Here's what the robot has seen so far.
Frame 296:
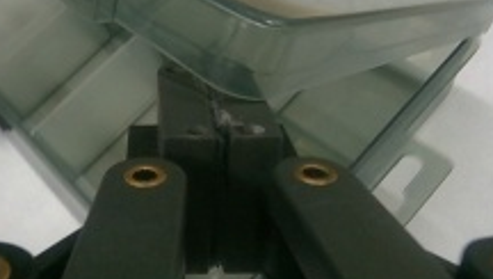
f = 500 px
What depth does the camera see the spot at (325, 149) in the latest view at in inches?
I'd estimate 8.0 inches.
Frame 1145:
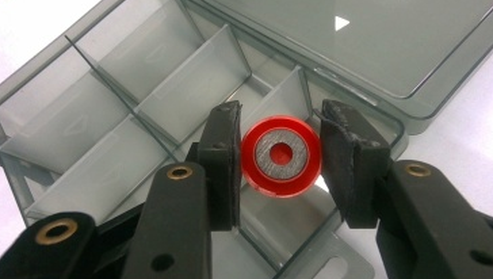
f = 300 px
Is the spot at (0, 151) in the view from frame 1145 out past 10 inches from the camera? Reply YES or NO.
NO.
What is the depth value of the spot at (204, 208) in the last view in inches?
That's 2.4 inches.
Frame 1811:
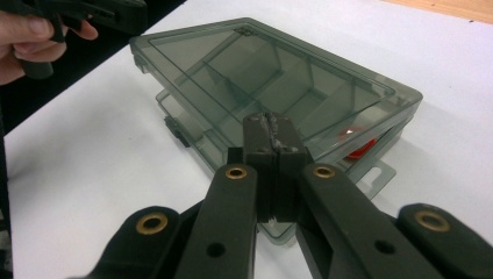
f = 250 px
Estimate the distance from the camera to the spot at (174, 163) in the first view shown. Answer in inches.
That's 3.1 inches.
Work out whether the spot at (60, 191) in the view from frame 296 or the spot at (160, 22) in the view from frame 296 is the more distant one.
The spot at (60, 191) in the view from frame 296.
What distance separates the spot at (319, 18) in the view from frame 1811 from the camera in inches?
Estimated at 12.4 inches.
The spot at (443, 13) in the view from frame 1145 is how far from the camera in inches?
Depth: 6.2 inches.
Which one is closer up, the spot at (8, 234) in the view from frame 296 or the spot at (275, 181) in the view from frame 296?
The spot at (275, 181) in the view from frame 296.
